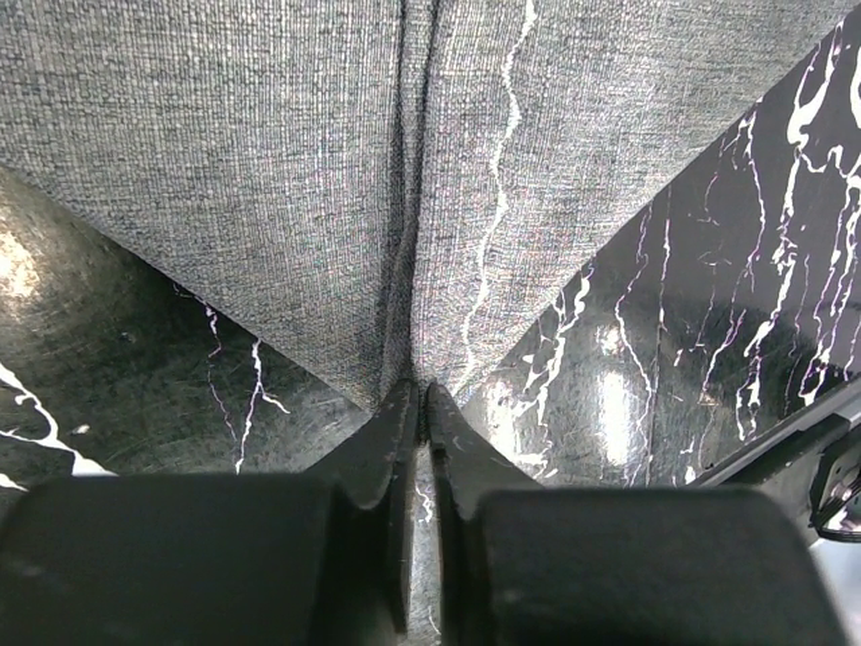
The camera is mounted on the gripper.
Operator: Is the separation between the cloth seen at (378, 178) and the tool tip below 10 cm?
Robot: Yes
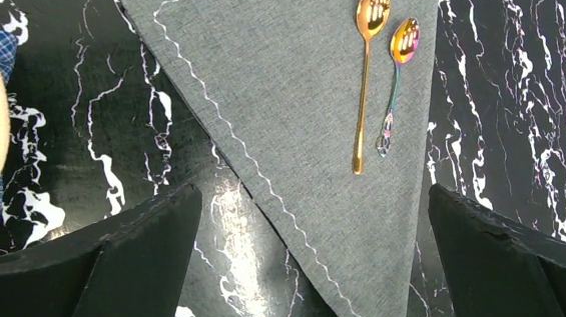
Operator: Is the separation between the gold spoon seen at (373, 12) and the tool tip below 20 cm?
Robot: No
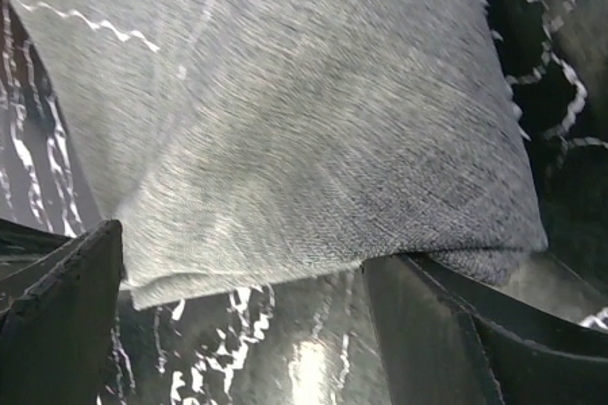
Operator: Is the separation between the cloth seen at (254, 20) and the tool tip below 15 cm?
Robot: Yes
